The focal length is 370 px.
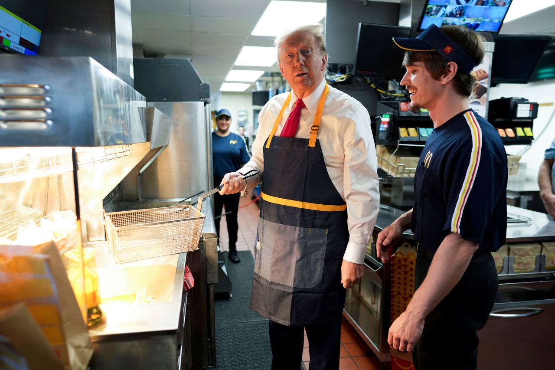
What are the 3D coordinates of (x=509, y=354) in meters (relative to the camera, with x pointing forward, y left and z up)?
(2.15, -1.37, -1.00)

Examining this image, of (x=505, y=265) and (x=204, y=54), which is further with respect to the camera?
(x=204, y=54)

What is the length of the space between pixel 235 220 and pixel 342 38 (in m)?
2.43

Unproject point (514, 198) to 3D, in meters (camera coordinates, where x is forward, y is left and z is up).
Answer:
(4.60, -2.99, -0.17)

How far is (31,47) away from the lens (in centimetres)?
139

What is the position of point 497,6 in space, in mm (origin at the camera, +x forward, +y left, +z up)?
(2916, -1752, 1425)

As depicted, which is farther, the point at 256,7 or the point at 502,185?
the point at 256,7

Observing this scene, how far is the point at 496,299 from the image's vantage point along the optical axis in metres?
2.22

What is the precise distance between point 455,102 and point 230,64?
667 cm

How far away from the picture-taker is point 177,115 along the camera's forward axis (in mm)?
2990

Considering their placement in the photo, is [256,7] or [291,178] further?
[256,7]

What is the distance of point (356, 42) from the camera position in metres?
3.13

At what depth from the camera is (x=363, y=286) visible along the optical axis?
111 inches

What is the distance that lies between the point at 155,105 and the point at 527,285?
9.32 ft

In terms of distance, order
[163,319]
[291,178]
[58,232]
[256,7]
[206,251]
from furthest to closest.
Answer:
[256,7]
[206,251]
[291,178]
[58,232]
[163,319]

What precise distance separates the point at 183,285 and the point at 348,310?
1.77 meters

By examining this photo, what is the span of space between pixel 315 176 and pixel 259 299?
2.12 ft

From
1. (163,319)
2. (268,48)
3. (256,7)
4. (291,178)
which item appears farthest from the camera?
(268,48)

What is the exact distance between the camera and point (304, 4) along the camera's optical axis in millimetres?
4031

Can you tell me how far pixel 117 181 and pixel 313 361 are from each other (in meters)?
1.28

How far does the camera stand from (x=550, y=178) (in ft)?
8.45

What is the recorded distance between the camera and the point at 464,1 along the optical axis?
2855mm

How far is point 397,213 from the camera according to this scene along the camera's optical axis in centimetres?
273
